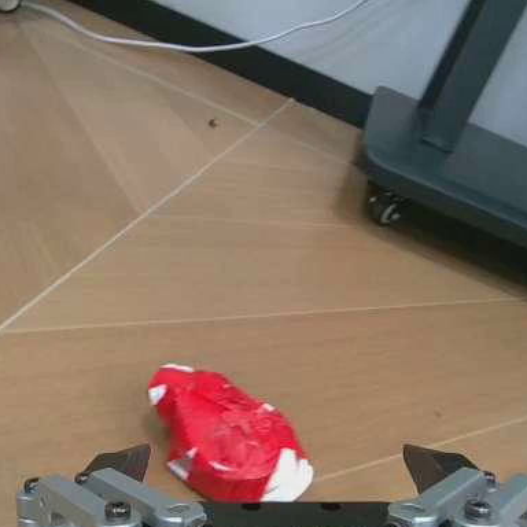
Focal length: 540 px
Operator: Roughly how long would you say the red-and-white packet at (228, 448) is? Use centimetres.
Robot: 8.9
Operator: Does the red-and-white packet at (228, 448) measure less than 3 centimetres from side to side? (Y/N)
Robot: N
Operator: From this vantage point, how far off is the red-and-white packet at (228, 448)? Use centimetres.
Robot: 25.2
